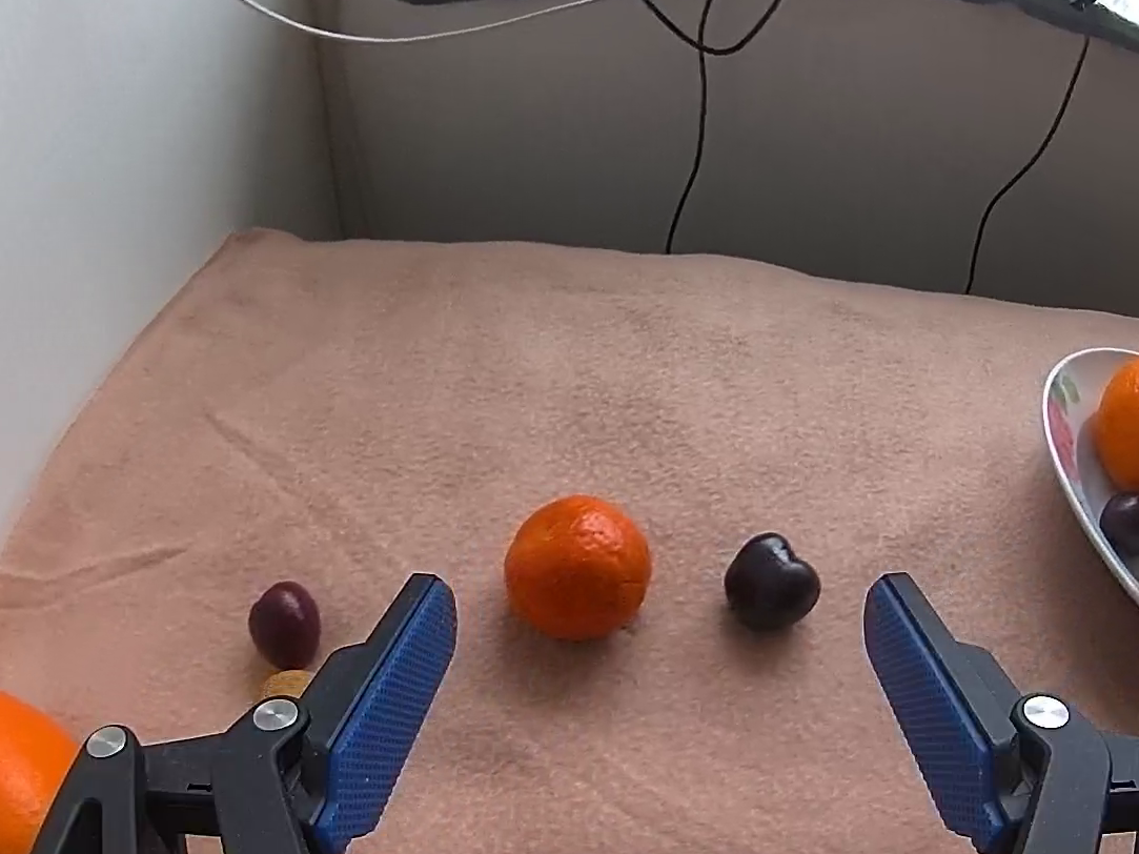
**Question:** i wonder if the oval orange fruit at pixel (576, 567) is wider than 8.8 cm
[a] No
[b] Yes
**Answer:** [a] No

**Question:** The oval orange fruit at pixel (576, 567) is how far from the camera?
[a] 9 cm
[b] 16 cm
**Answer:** [b] 16 cm

